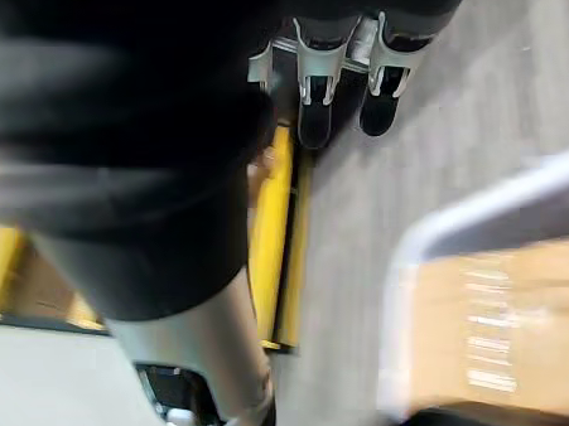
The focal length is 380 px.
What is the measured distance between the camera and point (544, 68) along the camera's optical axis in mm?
779

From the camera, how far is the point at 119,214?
2.46 inches

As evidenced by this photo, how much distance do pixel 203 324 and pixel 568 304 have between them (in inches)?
6.09

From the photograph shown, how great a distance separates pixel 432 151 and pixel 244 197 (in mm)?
1127

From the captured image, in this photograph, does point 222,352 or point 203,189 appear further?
point 222,352

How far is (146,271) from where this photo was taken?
0.07 metres

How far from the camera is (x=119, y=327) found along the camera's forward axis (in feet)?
0.27

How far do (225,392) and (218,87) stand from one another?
7.7 cm

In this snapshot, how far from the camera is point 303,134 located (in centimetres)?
16.4

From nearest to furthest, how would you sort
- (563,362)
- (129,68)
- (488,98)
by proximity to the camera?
(129,68)
(563,362)
(488,98)

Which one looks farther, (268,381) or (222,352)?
(268,381)

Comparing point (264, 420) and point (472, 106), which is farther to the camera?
point (472, 106)

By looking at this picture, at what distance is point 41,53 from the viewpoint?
4.9 centimetres

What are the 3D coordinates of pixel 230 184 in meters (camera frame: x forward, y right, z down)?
(0.069, -0.010, -0.005)

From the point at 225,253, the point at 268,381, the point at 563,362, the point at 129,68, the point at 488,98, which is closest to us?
the point at 129,68

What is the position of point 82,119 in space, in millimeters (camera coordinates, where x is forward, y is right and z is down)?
(52, -28, -13)

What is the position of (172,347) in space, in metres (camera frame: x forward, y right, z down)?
(0.085, -0.025, 0.029)

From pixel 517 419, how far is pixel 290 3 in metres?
0.18

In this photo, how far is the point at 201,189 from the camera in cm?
6.5

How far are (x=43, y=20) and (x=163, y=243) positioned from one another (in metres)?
0.04

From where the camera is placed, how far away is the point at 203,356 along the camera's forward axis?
89 mm

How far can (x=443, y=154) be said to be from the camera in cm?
104.4
